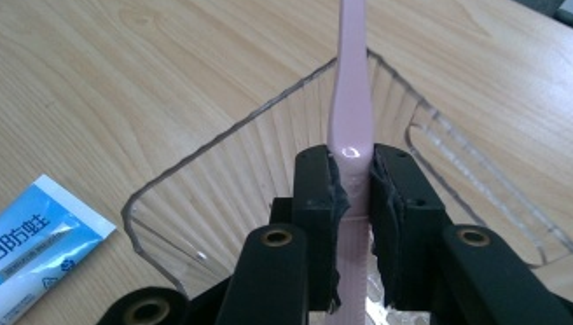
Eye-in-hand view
### Distance, the spot at pixel column 37, row 207 to the pink toothbrush near column 350, row 95 (cm)? Round it.
20 cm.

### Distance, the spot at pixel column 486, row 48 to the spot at pixel column 158, row 142 (cm)? Round it.
23 cm.

### Distance, the spot at pixel column 128, row 4 to the spot at pixel column 448, row 231 (cm)? Round it.
32 cm.

### Distance, the spot at pixel column 102, row 308 to the spot at pixel column 526, row 179 (cm)? Round it.
24 cm.

### quick q: the pink toothbrush near column 350, row 95 farther from cam than the spot at pixel column 486, row 48? (Y/N)
N.

### For this image, determine the depth of the spot at pixel column 128, row 4. In cm, please. Round it.
31 cm.

